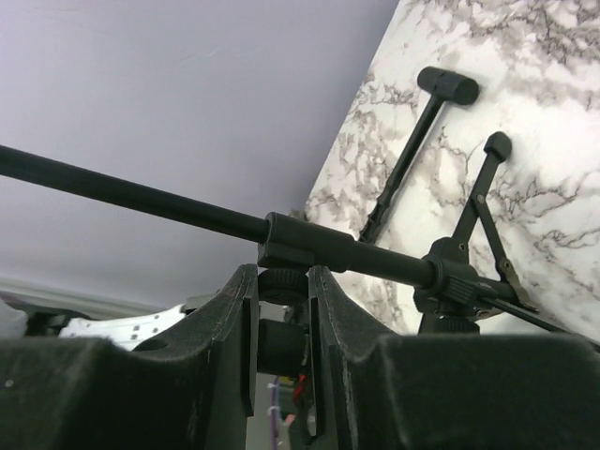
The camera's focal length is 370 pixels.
The direct distance between the collar located at (295, 242) and pixel (108, 181) works out to 0.075 m.
In camera coordinates, the collar located at (295, 242) has a depth of 0.152 m.
The scene depth at pixel (583, 57) is 0.215 m.
Straight-line distance, pixel (393, 190) to pixel (583, 57): 0.173 m.
Pixel (580, 128) sits 0.205 m from the camera.
Relative to the camera, pixel (393, 190) sits at a depth of 0.355 m.
Taking depth into account, pixel (158, 260) and pixel (580, 128) are 0.660 m apart.
From the viewpoint of this photo, pixel (158, 260) is 0.693 m away.
